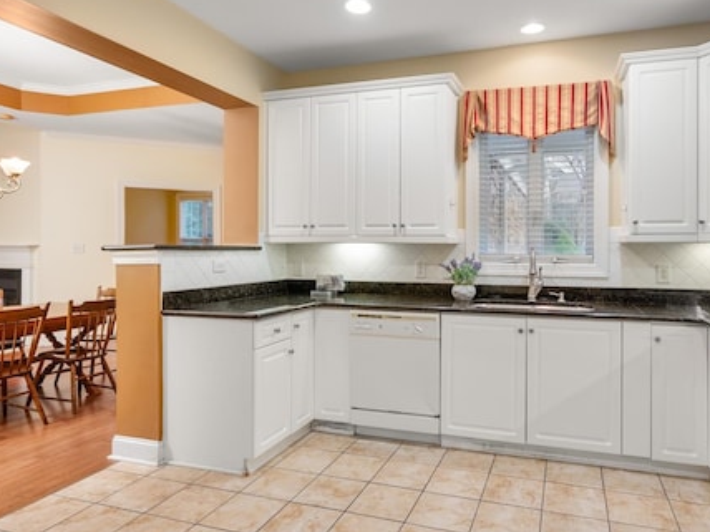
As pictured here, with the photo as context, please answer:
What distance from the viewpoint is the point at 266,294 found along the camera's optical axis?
13.1 ft

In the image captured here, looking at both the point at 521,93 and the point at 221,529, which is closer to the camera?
the point at 221,529

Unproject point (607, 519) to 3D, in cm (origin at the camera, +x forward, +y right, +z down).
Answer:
(222, 121, 121)

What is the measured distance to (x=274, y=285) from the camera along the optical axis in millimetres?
4089

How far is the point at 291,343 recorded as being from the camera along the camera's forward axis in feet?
10.6

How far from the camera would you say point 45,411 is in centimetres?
425

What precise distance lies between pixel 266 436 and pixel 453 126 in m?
2.41

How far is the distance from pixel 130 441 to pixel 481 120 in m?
3.15

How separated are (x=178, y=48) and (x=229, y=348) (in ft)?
6.19

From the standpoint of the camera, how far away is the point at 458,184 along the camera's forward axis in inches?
142

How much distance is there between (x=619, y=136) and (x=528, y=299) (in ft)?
4.22

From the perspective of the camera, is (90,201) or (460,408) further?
(90,201)

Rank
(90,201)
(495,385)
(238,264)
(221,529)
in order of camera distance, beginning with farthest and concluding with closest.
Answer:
1. (90,201)
2. (238,264)
3. (495,385)
4. (221,529)

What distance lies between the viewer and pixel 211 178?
7081 millimetres

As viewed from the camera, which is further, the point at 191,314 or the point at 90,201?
the point at 90,201

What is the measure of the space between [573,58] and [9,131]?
6.34 m

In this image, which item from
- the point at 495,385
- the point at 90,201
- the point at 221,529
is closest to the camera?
the point at 221,529

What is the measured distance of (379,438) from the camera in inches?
132

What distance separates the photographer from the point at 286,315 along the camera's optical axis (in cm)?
316

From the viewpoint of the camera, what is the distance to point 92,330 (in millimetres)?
4696

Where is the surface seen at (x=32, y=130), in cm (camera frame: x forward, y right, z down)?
(617, -373, -161)

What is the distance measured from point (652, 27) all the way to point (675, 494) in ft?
9.50

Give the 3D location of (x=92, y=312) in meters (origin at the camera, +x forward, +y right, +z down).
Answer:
(4.47, -2.20, 0.39)
